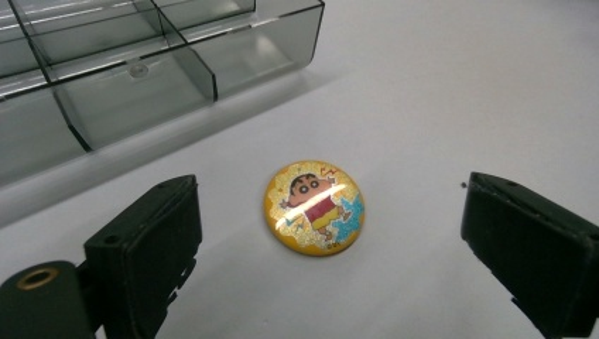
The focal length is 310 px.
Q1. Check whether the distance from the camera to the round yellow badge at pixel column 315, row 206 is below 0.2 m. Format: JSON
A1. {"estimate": true}

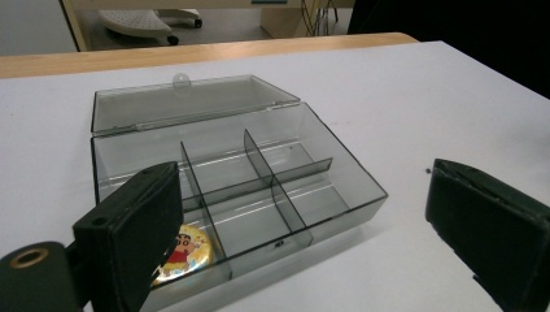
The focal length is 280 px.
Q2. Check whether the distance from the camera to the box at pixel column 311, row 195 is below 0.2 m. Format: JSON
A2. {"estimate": false}

